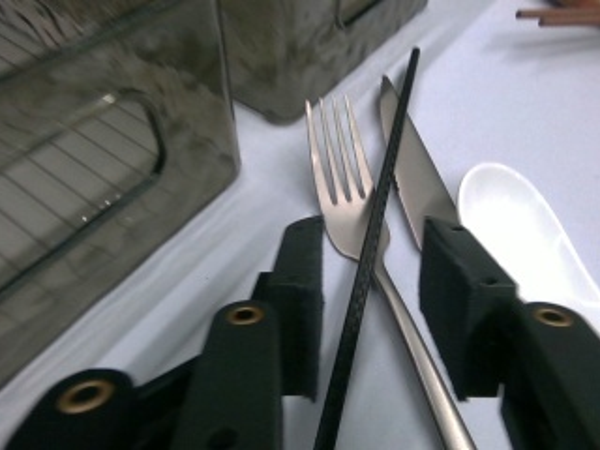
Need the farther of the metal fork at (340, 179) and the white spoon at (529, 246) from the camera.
metal fork
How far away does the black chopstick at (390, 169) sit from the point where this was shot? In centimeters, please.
16.6
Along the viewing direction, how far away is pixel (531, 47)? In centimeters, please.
23.0
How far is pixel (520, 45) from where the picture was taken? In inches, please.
9.1
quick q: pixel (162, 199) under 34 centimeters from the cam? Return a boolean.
true
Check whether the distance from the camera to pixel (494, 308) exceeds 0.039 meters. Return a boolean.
true
